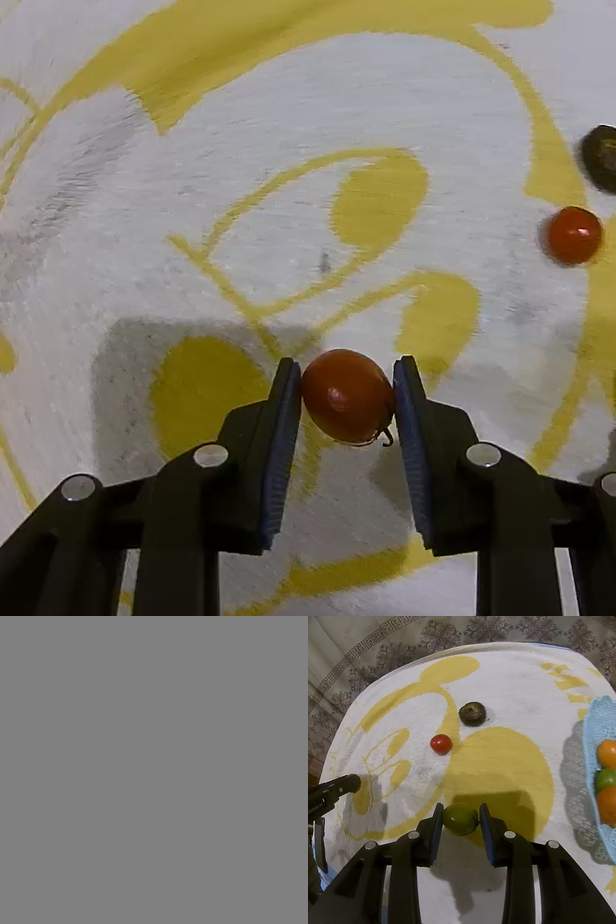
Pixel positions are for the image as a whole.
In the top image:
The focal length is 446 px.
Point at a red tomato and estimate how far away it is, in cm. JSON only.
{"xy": [343, 392], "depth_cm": 11.2}
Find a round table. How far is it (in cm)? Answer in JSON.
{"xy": [73, 237], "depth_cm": 17.8}
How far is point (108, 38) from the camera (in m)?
0.214
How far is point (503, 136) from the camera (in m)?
0.223
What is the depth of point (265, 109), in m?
0.212
